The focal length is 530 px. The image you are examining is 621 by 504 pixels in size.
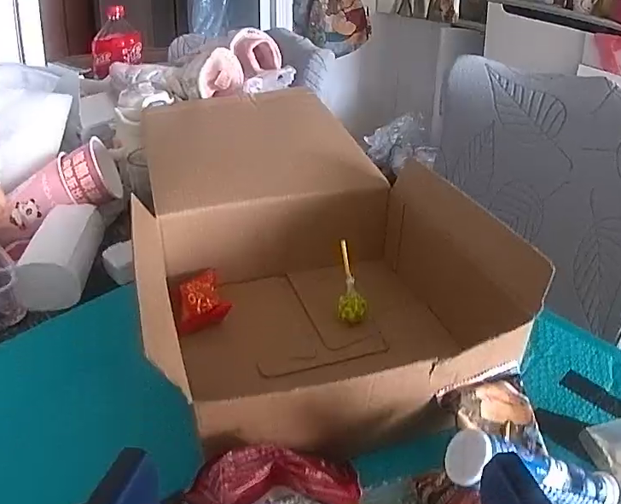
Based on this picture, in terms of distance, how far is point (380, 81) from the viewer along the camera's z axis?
241.4cm

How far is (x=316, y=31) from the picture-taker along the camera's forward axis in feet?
6.74

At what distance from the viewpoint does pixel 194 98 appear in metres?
0.67

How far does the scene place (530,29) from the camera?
1.58m

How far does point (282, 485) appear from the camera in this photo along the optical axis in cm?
25.4

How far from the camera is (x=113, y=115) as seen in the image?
701 millimetres

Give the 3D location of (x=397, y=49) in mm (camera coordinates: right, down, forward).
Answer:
(400, -953, 2294)

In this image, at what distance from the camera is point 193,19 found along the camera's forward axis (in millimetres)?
2166

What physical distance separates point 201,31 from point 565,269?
201.3 centimetres

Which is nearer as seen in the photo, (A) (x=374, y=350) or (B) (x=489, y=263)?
(B) (x=489, y=263)

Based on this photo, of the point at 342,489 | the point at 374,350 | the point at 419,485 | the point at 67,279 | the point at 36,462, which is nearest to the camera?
the point at 342,489

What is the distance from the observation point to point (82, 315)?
1.548 feet

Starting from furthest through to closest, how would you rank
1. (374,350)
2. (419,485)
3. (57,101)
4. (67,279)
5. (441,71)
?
(441,71)
(57,101)
(67,279)
(374,350)
(419,485)

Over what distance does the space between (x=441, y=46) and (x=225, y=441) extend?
2098 mm

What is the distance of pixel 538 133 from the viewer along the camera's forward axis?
68.0cm

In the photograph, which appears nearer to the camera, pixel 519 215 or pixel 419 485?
pixel 419 485

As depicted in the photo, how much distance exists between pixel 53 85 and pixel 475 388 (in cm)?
54.0

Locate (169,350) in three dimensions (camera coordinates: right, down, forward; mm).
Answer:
(-82, 56, 292)

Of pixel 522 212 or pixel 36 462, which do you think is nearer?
pixel 36 462

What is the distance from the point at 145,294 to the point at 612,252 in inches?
22.01

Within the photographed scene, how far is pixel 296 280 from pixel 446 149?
384 millimetres

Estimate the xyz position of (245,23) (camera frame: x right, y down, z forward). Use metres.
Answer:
(-0.276, -0.983, 2.082)

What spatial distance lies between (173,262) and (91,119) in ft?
1.18
